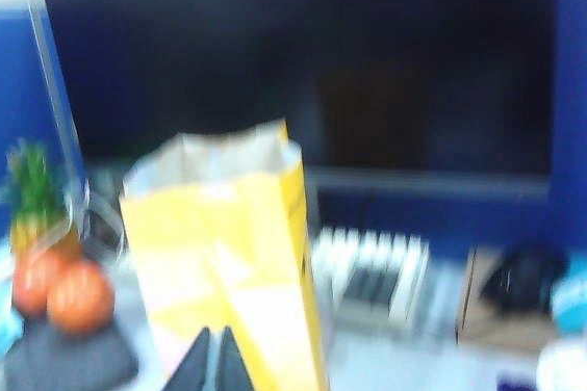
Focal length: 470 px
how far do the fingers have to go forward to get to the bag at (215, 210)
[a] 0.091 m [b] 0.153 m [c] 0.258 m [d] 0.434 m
b
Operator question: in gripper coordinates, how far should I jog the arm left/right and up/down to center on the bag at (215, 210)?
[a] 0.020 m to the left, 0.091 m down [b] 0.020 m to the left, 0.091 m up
a
